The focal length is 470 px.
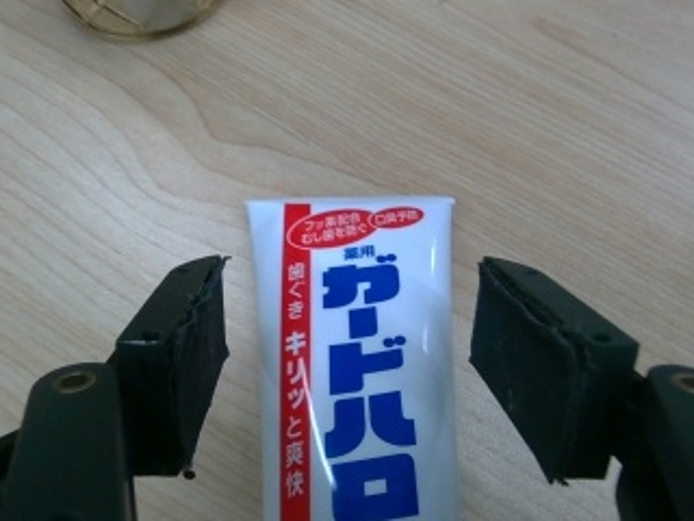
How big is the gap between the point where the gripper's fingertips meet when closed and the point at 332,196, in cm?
4.8

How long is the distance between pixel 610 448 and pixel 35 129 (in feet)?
0.592

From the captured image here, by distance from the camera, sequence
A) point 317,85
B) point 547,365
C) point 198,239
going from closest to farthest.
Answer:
point 547,365, point 198,239, point 317,85

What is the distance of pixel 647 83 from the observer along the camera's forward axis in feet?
0.582

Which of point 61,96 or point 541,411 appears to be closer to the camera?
point 541,411

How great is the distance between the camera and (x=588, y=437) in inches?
2.86

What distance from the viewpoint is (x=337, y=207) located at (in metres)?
0.132

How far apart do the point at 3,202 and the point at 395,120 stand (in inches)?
5.20

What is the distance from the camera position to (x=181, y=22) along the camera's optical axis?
6.61 inches

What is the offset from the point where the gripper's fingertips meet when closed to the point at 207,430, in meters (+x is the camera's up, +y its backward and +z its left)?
(-0.040, -0.013, 0.038)

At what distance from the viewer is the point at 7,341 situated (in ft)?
0.422

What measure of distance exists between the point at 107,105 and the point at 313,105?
7.2cm

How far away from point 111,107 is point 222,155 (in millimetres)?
44

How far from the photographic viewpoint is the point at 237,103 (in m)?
0.162

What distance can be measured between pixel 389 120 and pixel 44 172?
0.117 metres

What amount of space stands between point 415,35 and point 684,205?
0.108m

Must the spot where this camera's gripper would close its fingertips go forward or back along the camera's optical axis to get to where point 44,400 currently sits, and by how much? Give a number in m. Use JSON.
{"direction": "back", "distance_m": 0.054}

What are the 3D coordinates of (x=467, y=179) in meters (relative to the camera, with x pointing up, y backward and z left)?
(0.027, -0.159, -0.039)

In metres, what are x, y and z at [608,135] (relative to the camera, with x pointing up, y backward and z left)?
(0.043, -0.169, -0.089)

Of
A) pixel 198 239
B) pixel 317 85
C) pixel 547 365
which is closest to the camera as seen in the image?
pixel 547 365

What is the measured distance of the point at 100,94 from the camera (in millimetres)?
158

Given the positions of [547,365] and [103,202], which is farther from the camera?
[103,202]

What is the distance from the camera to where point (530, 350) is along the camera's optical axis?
3.22 inches

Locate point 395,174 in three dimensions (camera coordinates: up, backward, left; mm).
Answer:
(28, -157, -16)

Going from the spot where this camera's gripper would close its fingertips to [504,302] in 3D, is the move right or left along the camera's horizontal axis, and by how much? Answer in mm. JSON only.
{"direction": "right", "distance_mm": 29}

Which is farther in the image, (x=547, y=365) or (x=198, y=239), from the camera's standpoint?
(x=198, y=239)

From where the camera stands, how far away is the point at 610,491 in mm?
126
